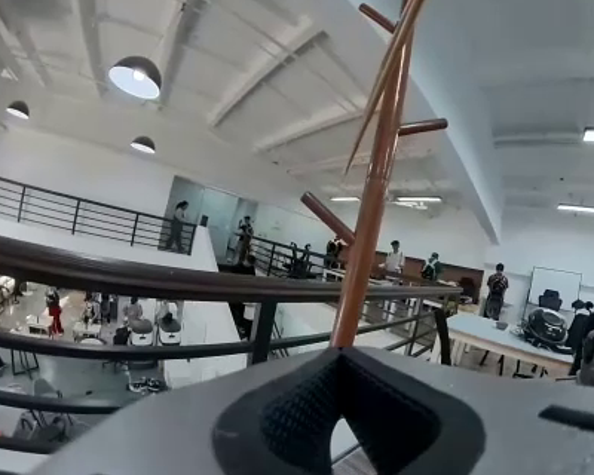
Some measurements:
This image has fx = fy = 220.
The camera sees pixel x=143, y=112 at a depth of 229.4 inches.
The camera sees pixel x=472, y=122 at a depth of 98.7 inches.
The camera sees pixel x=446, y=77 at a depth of 70.4 inches.
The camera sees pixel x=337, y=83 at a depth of 149.6 inches.
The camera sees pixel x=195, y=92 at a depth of 213.9 inches.
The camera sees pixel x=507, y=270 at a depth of 196.8 inches.
